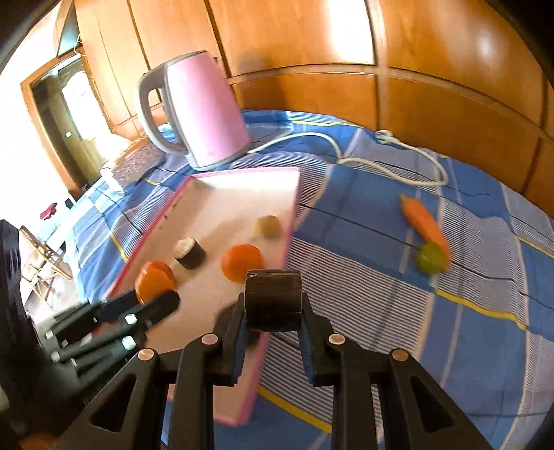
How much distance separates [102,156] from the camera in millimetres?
2526

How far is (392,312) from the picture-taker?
16.5 centimetres

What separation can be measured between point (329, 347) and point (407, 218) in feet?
0.730

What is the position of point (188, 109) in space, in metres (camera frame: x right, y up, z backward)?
(-0.148, 0.235, -0.304)

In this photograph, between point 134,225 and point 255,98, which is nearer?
point 134,225

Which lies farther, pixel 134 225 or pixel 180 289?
pixel 134 225

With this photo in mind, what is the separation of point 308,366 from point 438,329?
158mm

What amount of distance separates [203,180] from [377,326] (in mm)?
322

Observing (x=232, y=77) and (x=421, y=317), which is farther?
(x=232, y=77)

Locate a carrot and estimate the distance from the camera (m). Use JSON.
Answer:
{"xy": [424, 220], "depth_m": 0.199}

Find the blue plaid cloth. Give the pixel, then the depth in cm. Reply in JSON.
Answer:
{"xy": [381, 277], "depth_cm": 19.1}

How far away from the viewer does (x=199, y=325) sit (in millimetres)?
185

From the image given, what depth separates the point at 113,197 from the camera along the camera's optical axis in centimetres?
48.8

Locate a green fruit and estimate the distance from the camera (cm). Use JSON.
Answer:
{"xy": [430, 258], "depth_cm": 16.7}

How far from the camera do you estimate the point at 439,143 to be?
0.973 feet

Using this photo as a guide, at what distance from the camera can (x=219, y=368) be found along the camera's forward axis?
0.218 feet

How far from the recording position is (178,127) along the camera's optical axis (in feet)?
1.073

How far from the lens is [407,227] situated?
0.221m

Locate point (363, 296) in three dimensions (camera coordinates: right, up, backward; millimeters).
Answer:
(85, -51, -181)

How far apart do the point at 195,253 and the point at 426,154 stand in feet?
1.342
